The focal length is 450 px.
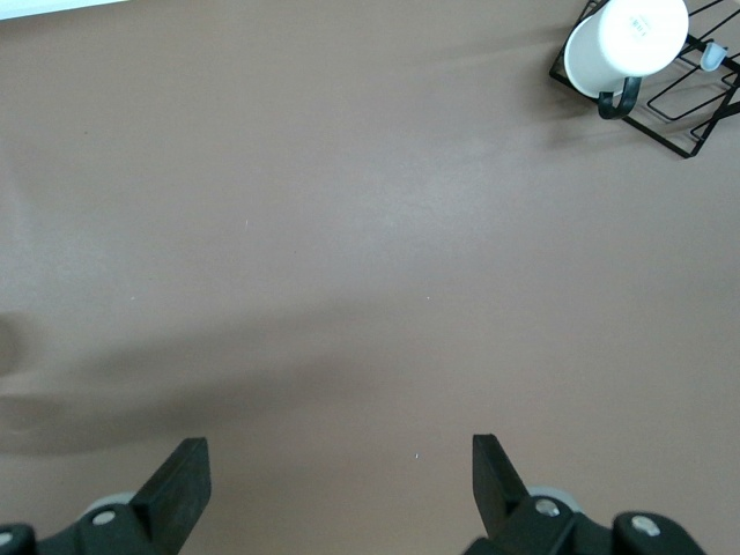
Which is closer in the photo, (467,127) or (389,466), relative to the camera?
(467,127)

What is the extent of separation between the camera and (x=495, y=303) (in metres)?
0.610

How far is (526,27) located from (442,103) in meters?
0.146

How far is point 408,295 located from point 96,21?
0.539 m

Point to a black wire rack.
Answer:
[693,98]

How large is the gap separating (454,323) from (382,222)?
169 mm

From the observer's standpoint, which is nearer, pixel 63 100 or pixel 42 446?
pixel 63 100

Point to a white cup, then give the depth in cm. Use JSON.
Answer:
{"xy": [622, 39], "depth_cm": 44.7}

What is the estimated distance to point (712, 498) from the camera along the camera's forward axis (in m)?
0.637

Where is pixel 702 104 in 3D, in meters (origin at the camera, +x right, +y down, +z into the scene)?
(0.431, -0.229, 0.580)

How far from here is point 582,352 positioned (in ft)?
2.023

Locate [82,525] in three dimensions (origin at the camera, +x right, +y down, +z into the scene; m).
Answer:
(-0.066, 0.056, 0.101)

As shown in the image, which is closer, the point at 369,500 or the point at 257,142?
the point at 257,142

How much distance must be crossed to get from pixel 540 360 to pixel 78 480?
0.669 m

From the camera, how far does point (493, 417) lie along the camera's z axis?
2.045 feet

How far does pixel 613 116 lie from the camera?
1.649ft

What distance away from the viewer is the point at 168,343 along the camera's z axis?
610 mm

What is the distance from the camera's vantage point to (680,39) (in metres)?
0.446

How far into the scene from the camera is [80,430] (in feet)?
2.026
